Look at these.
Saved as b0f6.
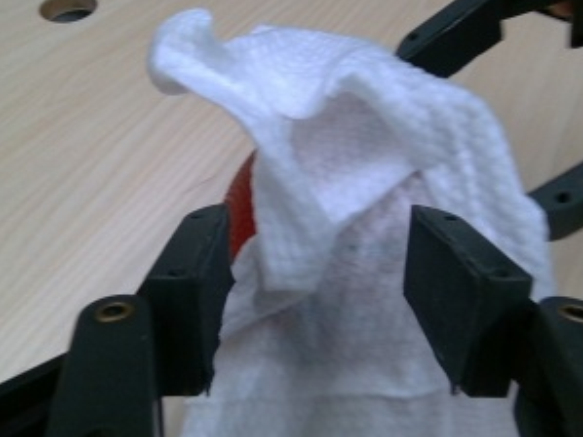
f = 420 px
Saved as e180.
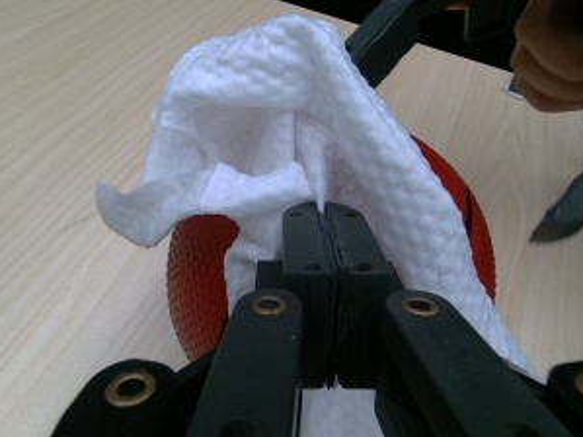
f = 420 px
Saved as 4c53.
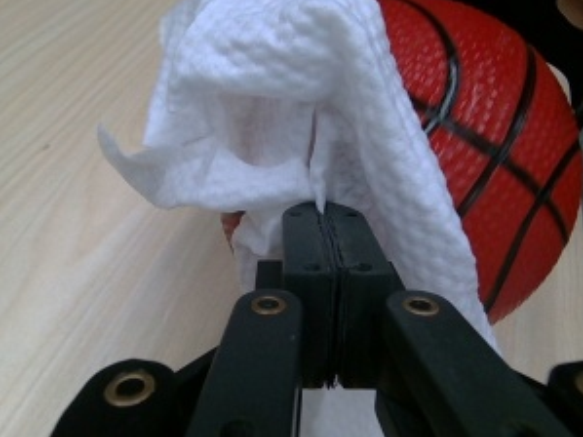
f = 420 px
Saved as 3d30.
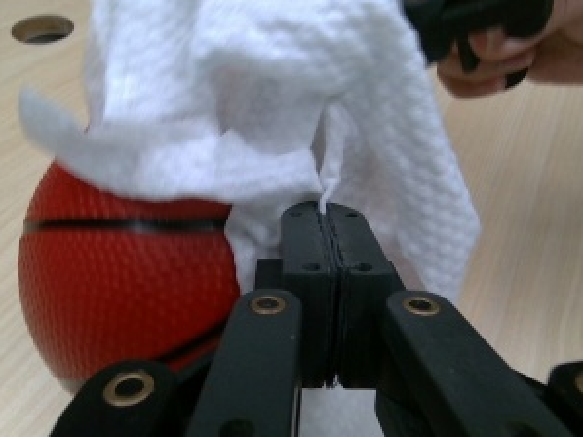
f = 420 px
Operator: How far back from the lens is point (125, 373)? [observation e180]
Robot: roughly 6.0 centimetres
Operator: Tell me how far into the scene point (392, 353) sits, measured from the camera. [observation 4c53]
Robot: roughly 7.1 centimetres
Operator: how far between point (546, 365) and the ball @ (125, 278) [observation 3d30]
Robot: roughly 21.5 centimetres
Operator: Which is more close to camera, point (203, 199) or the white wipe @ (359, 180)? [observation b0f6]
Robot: the white wipe @ (359, 180)
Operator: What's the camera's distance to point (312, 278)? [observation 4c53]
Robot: roughly 8.0 centimetres
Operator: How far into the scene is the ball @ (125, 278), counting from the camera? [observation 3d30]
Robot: roughly 9.6 centimetres
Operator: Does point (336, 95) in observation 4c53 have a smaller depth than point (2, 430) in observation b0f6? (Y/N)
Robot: N
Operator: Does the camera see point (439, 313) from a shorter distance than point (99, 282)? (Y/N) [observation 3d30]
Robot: Y
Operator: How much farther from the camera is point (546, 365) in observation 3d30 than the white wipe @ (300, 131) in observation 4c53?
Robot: 9.8 centimetres
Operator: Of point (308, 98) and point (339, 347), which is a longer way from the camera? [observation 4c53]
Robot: point (308, 98)
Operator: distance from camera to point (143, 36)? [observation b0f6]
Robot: roughly 35.2 centimetres
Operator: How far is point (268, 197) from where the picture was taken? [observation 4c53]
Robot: roughly 12.1 centimetres
